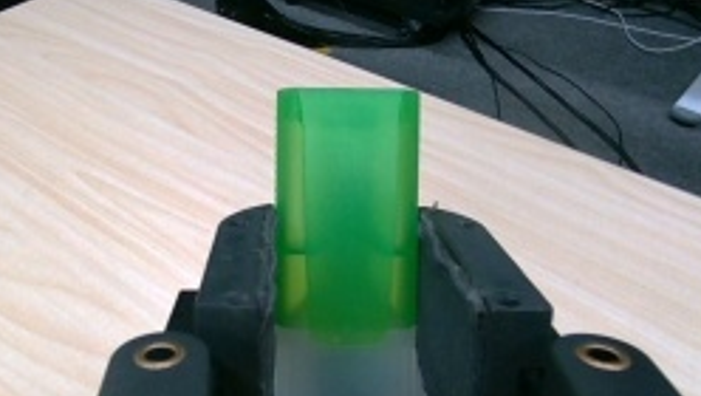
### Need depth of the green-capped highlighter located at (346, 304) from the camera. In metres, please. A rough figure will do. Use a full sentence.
From the lens, the green-capped highlighter located at (346, 304) is about 0.09 metres away.

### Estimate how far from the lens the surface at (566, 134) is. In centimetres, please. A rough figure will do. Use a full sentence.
Relative to the camera, the surface at (566, 134) sits at a depth of 147 centimetres.

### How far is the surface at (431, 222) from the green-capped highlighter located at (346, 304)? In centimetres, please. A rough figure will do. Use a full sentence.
The vector from the surface at (431, 222) to the green-capped highlighter located at (346, 304) has a length of 2 centimetres.

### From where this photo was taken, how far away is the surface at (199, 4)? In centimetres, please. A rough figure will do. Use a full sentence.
The estimated depth of the surface at (199, 4) from the camera is 170 centimetres.

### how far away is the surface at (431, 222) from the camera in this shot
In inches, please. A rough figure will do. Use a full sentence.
Measured from the camera, the surface at (431, 222) is 4 inches away.

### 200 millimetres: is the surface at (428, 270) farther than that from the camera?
nope

